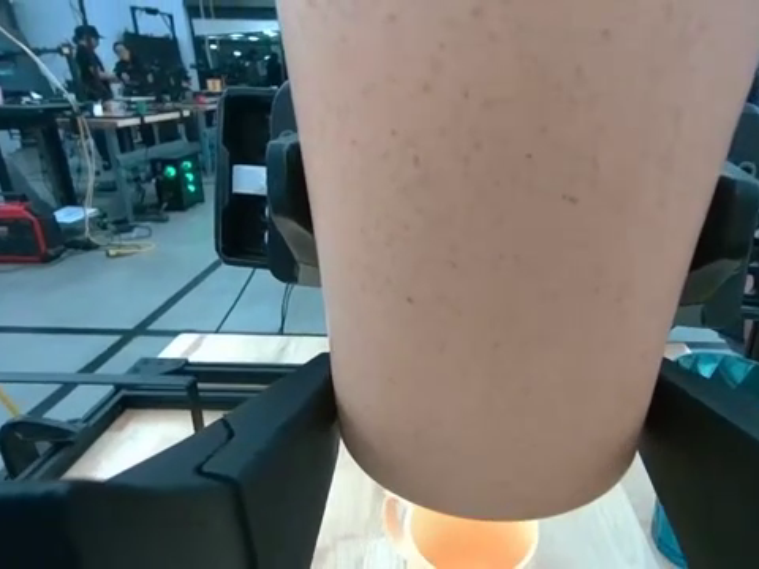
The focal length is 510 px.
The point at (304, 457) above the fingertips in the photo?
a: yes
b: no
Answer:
b
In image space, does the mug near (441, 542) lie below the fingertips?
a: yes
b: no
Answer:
a
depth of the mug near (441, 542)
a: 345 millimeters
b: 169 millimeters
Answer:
a
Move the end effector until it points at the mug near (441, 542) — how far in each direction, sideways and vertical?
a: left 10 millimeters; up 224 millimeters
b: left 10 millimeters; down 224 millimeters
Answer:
b
